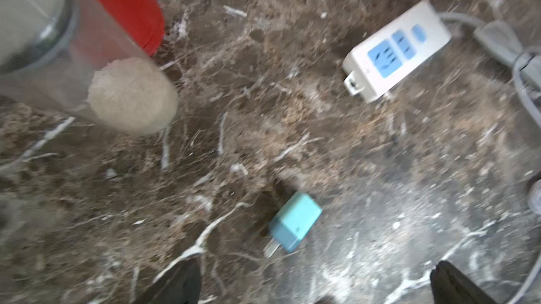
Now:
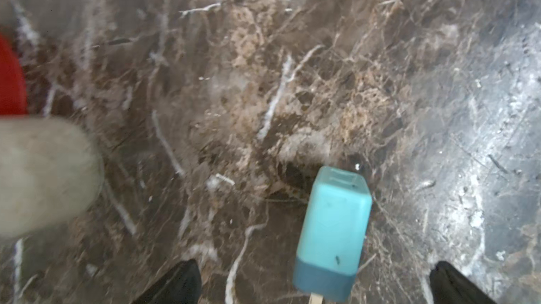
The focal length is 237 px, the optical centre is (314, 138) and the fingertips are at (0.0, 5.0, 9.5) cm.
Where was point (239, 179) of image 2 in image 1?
[251, 174]
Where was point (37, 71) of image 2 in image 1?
[171, 48]
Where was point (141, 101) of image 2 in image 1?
[222, 103]
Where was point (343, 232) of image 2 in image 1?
[305, 218]
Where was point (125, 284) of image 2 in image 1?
[130, 196]
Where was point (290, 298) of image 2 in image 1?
[239, 256]
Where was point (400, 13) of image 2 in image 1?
[358, 147]
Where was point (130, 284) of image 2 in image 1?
[134, 198]
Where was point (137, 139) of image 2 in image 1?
[207, 119]
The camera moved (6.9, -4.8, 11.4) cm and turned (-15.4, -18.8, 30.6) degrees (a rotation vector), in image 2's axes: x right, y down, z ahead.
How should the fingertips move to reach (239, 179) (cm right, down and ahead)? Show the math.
Same point in image 1: (251, 174)
Lens distortion: small
Corrected for the turn = (251, 174) rotated by (15.4, 18.8, -30.6) degrees = (337, 118)
Disparity in x = 337 - 239 = 98 px
Pixels from centre = 337 - 314 = 23 px
Depth = (focal length * move right - pixels from centre * move ahead) / disparity = (237 * 6.9 - 23 * 11.4) / 98 = (1635.3 - 262.2) / 98 = 1373.1 / 98 = 14.0 cm
Right of the camera ≈ -4.4 cm
Down from the camera ≈ 2.3 cm
From the fingertips = (right, down, depth) - fingertips = (-4.4, 2.3, 14.0) - (0.0, 5.0, 9.5) = (-4.4, -2.7, 4.5) cm
Is that point where the fingertips would close? no
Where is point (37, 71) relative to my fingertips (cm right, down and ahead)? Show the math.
Same point in image 1: (171, 48)
Lens distortion: small
Corrected for the turn = (171, 48) rotated by (15.4, 18.8, -30.6) degrees = (213, 55)
Disparity in x = 213 - 37 = 176 px
Pixels from centre = 213 - 314 = -101 px
Depth = (focal length * move right - pixels from centre * move ahead) / disparity = (237 * 6.9 - (-101) * 11.4) / 176 = (1635.3 - (-1151.4)) / 176 = 2786.7 / 176 = 15.8 cm
Right of the camera ≈ -18.5 cm
Down from the camera ≈ -4.2 cm
From the fingertips = (right, down, depth) - fingertips = (-18.5, -4.2, 15.8) - (0.0, 5.0, 9.5) = (-18.5, -9.2, 6.3) cm
Is that point where the fingertips would close? no
